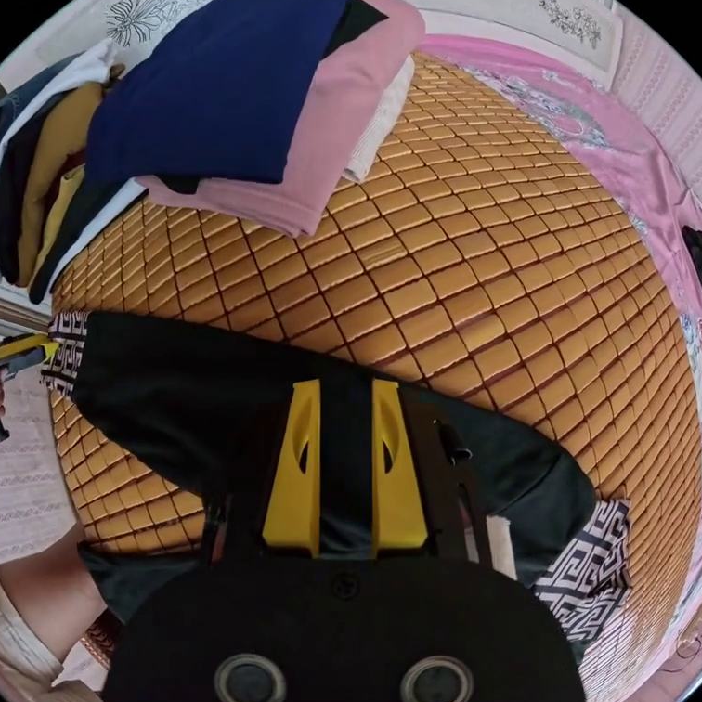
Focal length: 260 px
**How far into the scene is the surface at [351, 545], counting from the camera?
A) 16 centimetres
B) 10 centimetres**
A

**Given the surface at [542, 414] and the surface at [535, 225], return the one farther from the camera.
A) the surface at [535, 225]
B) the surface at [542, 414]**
A

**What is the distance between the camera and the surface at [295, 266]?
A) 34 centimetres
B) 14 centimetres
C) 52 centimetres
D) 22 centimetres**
D

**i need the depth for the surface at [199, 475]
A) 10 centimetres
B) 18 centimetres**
B

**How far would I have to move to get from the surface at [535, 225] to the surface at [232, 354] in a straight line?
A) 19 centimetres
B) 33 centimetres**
B

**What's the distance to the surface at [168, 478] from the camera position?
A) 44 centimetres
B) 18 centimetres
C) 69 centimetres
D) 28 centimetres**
B

